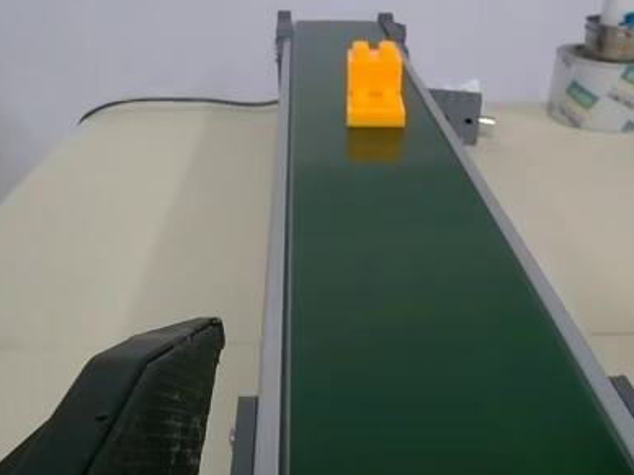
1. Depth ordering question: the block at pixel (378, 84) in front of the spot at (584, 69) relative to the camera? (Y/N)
Y
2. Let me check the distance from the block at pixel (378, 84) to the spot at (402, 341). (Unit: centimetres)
About 20.3 cm.
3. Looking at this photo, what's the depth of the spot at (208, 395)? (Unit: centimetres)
Depth: 10.1 cm.
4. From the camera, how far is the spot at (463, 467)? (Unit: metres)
0.135 m or so.
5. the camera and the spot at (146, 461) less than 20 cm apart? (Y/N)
Y
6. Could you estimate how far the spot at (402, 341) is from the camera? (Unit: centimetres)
Close to 17.5 cm.
